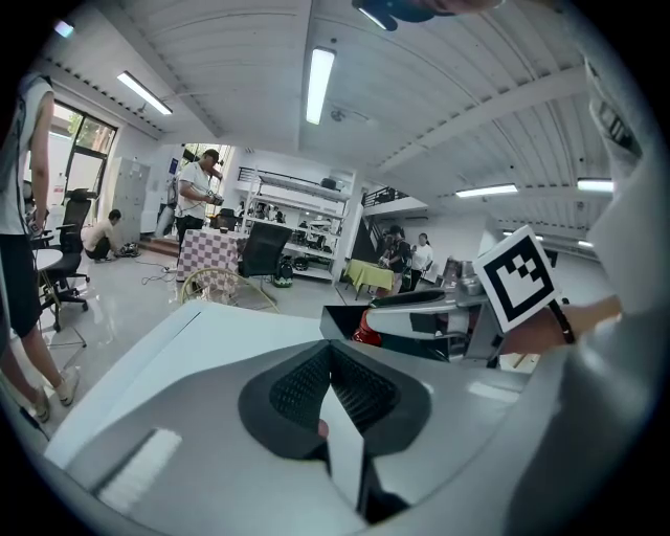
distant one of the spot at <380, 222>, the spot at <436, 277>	the spot at <380, 222>
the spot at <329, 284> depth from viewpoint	3.38 meters
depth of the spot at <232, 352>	0.21 meters
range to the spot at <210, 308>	0.29 meters
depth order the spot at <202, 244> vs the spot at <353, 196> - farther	the spot at <353, 196>
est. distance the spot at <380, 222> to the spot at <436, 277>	3.14 meters
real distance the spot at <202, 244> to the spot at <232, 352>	1.72 meters
